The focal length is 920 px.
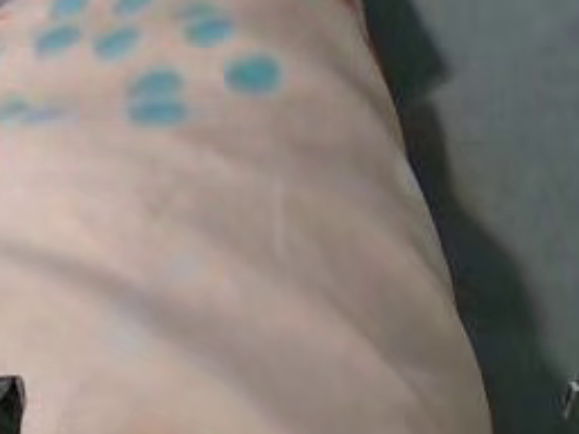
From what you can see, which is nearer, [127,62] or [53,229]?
[53,229]

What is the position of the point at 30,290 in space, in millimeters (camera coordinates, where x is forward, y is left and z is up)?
(167, 48, -14)

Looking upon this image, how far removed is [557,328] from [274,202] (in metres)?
0.084

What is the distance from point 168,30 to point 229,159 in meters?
0.081

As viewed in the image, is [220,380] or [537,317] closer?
[220,380]

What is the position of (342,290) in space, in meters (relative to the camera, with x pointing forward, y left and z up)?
(0.160, -0.009, -0.013)

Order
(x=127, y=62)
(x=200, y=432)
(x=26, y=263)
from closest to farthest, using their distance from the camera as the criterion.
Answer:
(x=200, y=432)
(x=26, y=263)
(x=127, y=62)

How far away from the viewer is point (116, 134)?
215 mm

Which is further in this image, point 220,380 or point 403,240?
point 403,240

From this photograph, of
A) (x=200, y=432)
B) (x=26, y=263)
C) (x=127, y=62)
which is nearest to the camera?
(x=200, y=432)

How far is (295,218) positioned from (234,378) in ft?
0.170

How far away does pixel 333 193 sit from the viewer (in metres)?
0.192

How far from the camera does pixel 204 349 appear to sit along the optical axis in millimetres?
140

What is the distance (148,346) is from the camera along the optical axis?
132 mm

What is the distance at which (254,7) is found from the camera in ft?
0.882

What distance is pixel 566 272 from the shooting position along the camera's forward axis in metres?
0.237

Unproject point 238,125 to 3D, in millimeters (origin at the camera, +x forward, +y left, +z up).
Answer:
(210, 12, 21)

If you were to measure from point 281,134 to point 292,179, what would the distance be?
2.1 centimetres

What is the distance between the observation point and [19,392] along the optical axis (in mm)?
100

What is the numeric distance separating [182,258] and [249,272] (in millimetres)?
14

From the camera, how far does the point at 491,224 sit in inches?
10.05

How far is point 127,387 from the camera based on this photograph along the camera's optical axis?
0.123 meters

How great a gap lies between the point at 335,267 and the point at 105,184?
57 mm
